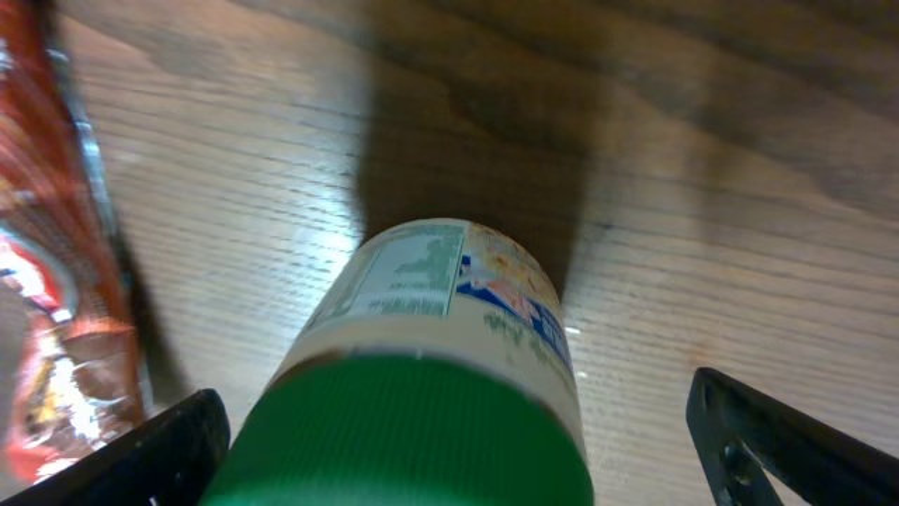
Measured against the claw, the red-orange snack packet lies left.
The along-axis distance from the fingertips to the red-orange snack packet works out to 1.5 inches.
